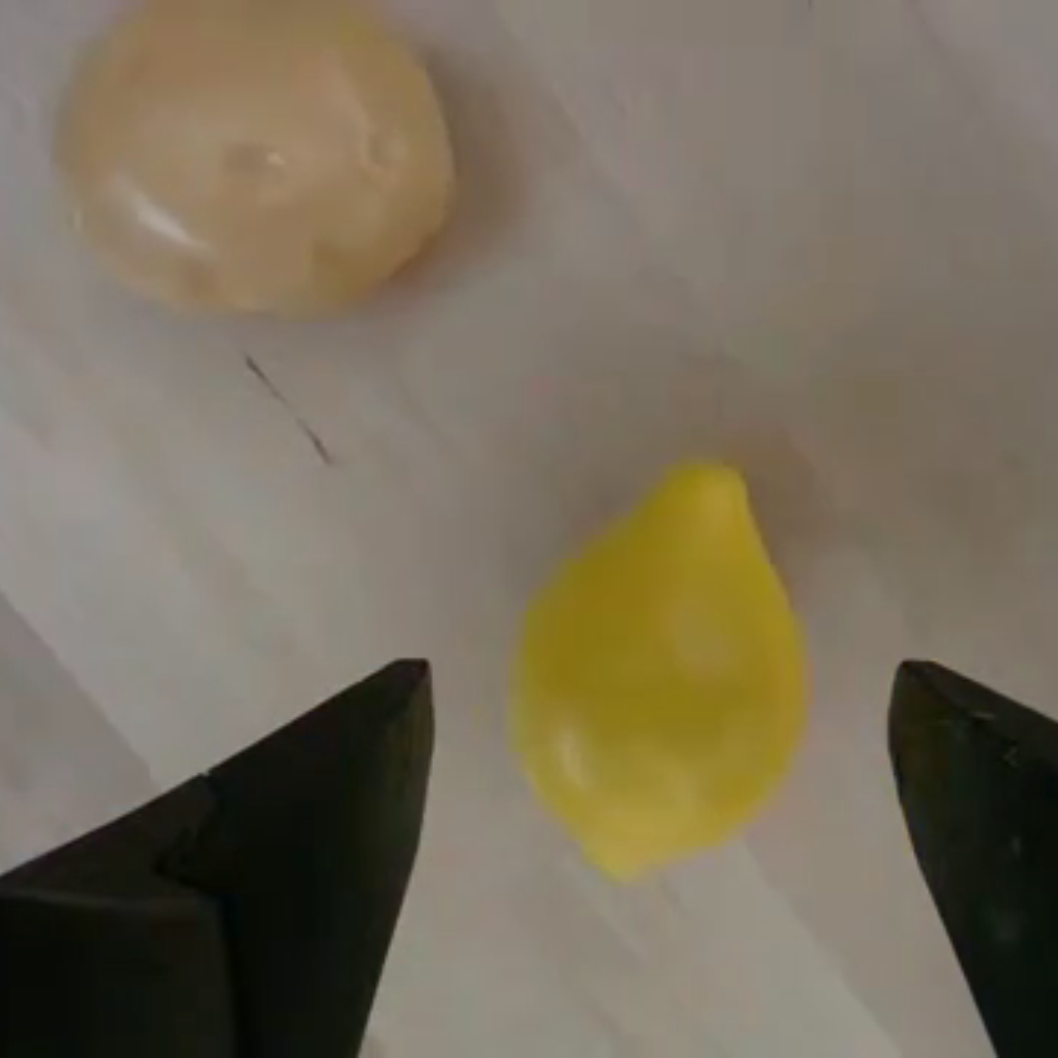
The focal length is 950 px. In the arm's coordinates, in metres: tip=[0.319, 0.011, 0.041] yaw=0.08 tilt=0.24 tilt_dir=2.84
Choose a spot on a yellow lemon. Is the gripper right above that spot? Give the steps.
Yellow lemon: pixel (659, 706)
Where the gripper would land: (683, 661)
Error right in the image ≈ -0.002 m
Error up in the image ≈ -0.006 m
Image right, in the arm's axes = (cos(yaw), sin(yaw)) = (cos(0.08), sin(0.08)) = (0.997, 0.080)
Image up, in the arm's axes = (-sin(yaw), cos(yaw)) = (-0.080, 0.997)
Move = error right * image right + error up * image up = -0.002 * (0.997, 0.080) + (-0.006) * (-0.080, 0.997) = (-0.002, -0.006) m
Target = tip + move = (0.319, 0.011) + (-0.002, -0.006) = (0.317, 0.005) m
Length of the move = sqrt((-0.002)^2 + (-0.006)^2) = 0.006 m
Lined up (within 0.02 m)? 0.006 < 0.02, so yes
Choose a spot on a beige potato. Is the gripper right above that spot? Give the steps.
Beige potato: pixel (260, 154)
Where the gripper would land: (683, 661)
Error right in the image ≈ -0.052 m
Error up in the image ≈ 0.062 m
Image right, in the arm's axes = (cos(yaw), sin(yaw)) = (cos(0.08), sin(0.08)) = (0.997, 0.080)
Image up, in the arm's axes = (-sin(yaw), cos(yaw)) = (-0.080, 0.997)
Move = error right * image right + error up * image up = -0.052 * (0.997, 0.080) + 0.062 * (-0.080, 0.997) = (-0.057, 0.058) m
Target = tip + move = (0.319, 0.011) + (-0.057, 0.058) = (0.262, 0.069) m
Length of the move = sqrt((-0.057)^2 + 0.058^2) = 0.081 m
Lined up (within 0.02 m)? 0.081 >= 0.02, so no
